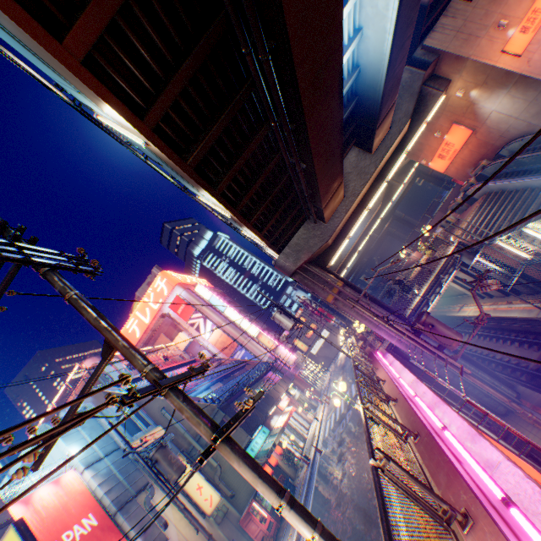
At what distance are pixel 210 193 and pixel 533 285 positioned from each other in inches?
874

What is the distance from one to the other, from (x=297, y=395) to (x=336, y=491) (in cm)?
2152

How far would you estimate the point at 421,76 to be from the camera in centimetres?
1769

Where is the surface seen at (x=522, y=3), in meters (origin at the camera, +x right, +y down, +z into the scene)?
(15.29, -16.16, 16.39)

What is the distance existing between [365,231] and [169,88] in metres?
29.7

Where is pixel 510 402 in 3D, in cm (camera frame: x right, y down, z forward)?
(893, 493, 1008)

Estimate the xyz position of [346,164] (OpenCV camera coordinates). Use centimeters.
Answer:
(506, -710, 1811)

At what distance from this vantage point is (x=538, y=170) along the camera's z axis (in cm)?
1770

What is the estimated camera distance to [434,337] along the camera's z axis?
10.9 m

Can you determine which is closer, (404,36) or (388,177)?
(404,36)

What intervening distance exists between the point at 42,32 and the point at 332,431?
75.1 feet

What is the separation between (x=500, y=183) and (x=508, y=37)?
8.45m

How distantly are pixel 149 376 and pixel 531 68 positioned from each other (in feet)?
80.5

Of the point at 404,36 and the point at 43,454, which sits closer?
the point at 43,454

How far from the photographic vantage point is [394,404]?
8219 millimetres

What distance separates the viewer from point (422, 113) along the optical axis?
18.7 meters

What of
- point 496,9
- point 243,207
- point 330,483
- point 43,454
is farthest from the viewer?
point 496,9

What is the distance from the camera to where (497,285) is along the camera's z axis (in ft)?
34.3

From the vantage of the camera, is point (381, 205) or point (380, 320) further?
point (381, 205)

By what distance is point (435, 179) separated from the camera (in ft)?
170

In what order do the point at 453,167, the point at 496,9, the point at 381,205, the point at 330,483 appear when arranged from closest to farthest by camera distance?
the point at 330,483 < the point at 496,9 < the point at 453,167 < the point at 381,205

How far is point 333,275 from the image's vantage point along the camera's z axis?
61.2ft

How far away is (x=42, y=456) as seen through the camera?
13.0 ft
